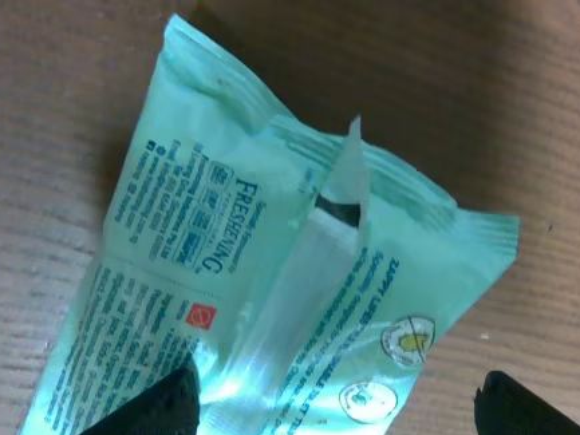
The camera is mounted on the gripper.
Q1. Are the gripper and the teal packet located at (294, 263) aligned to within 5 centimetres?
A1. yes

